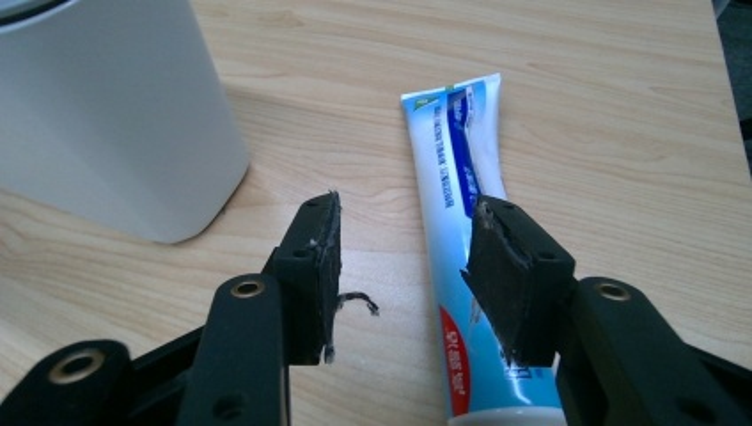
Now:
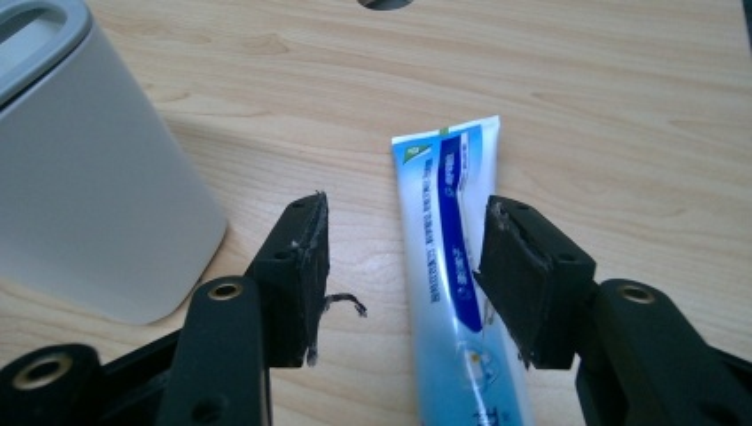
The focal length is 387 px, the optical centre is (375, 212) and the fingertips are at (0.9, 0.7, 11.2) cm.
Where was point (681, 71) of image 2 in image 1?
[659, 49]
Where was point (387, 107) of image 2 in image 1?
[395, 72]
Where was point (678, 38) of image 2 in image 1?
[655, 23]
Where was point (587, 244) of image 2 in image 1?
[579, 182]
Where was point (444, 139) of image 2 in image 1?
[450, 93]
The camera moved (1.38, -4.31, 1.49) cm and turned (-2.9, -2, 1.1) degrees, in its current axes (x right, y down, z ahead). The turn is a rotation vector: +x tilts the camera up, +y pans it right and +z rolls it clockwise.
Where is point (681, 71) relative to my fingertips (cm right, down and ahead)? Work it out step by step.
Match in image 1: (659, 49)
Lens distortion: small
With the camera's turn undone = (659, 49) rotated by (2.9, 2, -1.1) degrees = (684, 15)
Shift in y = 15 − 71 = -56 px
Pixels from centre = 15 − 212 = -197 px
Depth = (focal length × move down − pixels from centre × move ahead) ÷ shift = (387 × (-4.31) − (-197) × 1.49) ÷ (-56) = (-1667.97 − (-293.53)) ÷ (-56) = -1374.44 ÷ (-56) = 24.5 cm
Right of the camera ≈ 19.6 cm
Down from the camera ≈ -9.1 cm
Offset = (right, down, depth) − fingertips = (19.6, -9.1, 24.5) − (0.9, 0.7, 11.2) = (18.7, -9.8, 13.3) cm
Between the fingers? no
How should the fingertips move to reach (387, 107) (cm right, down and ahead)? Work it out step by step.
Match in image 1: (395, 72)
Lens distortion: small
With the camera's turn undone = (395, 72) rotated by (2.9, 2, -1.1) degrees = (406, 49)
Shift in y = 49 − 107 = -58 px
Pixels from centre = 49 − 212 = -163 px
Depth = (focal length × move down − pixels from centre × move ahead) ÷ shift = (387 × (-4.31) − (-163) × 1.49) ÷ (-58) = (-1667.97 − (-242.87)) ÷ (-58) = -1425.1 ÷ (-58) = 24.6 cm
Right of the camera = (x − centre x) × depth ÷ focal length = (387 − 375) × 24.6 ÷ 387 = 0.8 cm
Down from the camera = (y − centre y) × depth ÷ focal length = (107 − 212) × 24.6 ÷ 387 = -6.7 cm
Offset = (right, down, depth) − fingertips = (0.8, -6.7, 24.6) − (0.9, 0.7, 11.2) = (-0.1, -7.4, 13.4) cm
Between the fingers? no
